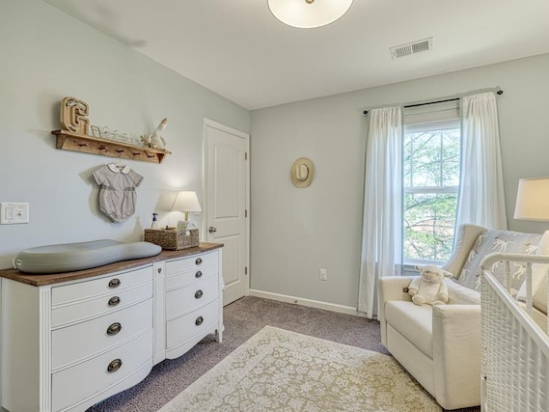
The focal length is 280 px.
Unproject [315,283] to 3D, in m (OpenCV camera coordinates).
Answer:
(0.48, 0.89, 3.23)

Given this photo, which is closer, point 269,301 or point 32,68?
point 32,68

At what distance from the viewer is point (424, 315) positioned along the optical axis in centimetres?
184

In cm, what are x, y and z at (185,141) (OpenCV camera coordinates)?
(-85, -62, 271)

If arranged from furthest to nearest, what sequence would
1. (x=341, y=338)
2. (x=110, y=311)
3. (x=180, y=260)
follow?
(x=341, y=338)
(x=180, y=260)
(x=110, y=311)

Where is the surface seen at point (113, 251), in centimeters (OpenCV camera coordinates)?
(-93, 26, 165)

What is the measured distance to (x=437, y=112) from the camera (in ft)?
8.53

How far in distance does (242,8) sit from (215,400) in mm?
2394

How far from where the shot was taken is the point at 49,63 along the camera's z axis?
1.75m

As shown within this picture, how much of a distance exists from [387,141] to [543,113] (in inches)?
47.2

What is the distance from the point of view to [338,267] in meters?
3.11

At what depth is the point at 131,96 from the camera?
2238 millimetres

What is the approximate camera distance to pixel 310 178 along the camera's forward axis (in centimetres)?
323

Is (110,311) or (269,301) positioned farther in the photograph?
(269,301)

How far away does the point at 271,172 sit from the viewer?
350 cm

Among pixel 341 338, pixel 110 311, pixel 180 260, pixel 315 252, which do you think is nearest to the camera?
pixel 110 311

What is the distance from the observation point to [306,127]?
327cm

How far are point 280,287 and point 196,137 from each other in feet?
6.52

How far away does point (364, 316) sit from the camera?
2.92 m

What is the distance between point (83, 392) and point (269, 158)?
8.93ft

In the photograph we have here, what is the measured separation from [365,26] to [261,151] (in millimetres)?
1892

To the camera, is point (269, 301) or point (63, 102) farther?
point (269, 301)

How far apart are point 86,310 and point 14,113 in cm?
117
